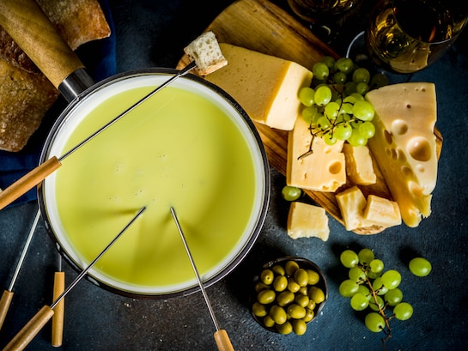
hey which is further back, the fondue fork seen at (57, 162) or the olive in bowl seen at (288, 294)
olive in bowl
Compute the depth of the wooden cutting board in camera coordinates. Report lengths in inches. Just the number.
29.1
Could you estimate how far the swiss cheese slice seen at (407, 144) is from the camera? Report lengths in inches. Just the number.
27.6
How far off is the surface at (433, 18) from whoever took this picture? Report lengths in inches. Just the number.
27.9
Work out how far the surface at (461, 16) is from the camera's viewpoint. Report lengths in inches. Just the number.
27.5
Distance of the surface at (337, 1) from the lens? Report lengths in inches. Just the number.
28.3
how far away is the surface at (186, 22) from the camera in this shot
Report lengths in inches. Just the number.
30.4
